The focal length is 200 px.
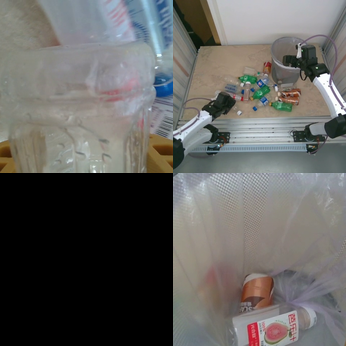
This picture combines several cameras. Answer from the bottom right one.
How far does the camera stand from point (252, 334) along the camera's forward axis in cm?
26.8

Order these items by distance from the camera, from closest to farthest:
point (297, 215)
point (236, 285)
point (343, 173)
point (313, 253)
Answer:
point (343, 173) < point (297, 215) < point (313, 253) < point (236, 285)

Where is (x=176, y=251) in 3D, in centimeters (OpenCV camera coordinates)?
(-9.0, -0.9, 20.9)

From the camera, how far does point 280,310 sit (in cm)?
30.8

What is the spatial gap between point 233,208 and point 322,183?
0.11m

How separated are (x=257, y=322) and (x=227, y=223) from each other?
141mm

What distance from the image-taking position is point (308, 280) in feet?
1.18

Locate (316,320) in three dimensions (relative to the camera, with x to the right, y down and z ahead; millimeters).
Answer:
(96, 103, 338)

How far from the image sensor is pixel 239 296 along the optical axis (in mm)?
375

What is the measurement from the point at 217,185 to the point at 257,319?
7.24 inches

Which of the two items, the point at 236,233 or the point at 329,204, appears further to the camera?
the point at 236,233

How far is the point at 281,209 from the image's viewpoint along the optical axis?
0.863 feet

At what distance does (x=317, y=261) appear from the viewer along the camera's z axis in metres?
0.32

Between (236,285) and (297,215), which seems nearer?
(297,215)

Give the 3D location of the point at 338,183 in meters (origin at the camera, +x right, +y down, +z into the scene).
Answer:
(0.082, -0.079, 0.220)

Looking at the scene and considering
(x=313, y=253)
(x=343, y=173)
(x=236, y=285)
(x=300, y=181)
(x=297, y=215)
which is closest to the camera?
(x=343, y=173)

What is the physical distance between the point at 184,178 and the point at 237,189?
66 millimetres

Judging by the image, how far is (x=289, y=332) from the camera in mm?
302

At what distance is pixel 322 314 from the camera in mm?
321

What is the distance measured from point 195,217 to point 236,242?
0.263 feet

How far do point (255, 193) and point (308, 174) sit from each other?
0.07 m

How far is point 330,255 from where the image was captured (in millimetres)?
286
